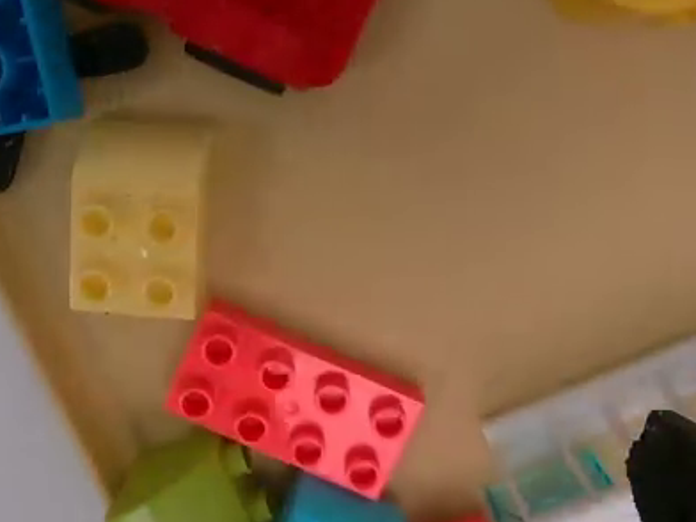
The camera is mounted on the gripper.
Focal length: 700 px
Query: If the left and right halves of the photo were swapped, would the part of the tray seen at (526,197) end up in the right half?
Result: no
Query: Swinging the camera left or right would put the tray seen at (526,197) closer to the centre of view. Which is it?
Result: right
